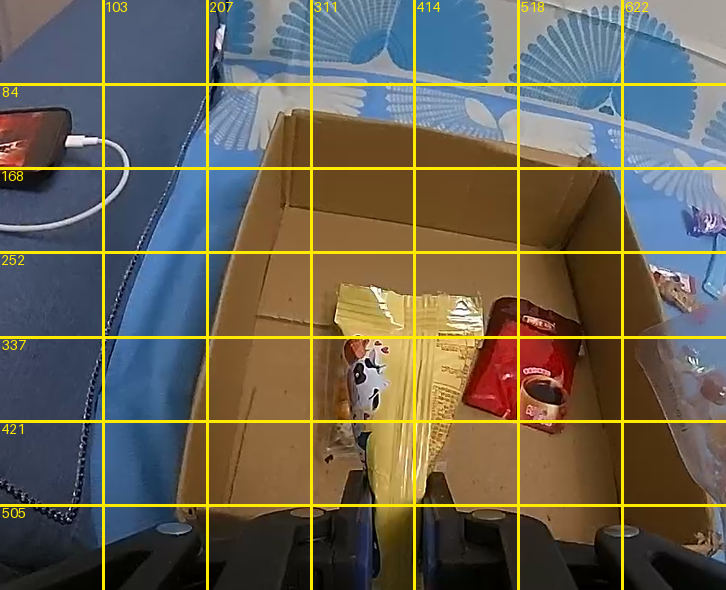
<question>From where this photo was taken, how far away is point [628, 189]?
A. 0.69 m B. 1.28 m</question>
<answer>A</answer>
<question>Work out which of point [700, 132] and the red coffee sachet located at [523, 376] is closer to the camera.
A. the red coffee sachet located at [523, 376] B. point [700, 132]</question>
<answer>A</answer>
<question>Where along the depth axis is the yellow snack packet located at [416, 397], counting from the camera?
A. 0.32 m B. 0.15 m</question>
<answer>B</answer>
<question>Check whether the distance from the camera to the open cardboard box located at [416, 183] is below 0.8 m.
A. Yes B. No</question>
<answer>A</answer>
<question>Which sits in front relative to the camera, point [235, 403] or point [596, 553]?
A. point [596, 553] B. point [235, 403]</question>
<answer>A</answer>
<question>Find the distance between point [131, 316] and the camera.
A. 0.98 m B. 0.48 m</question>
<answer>B</answer>
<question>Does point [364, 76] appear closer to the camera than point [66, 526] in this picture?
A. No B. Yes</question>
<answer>A</answer>
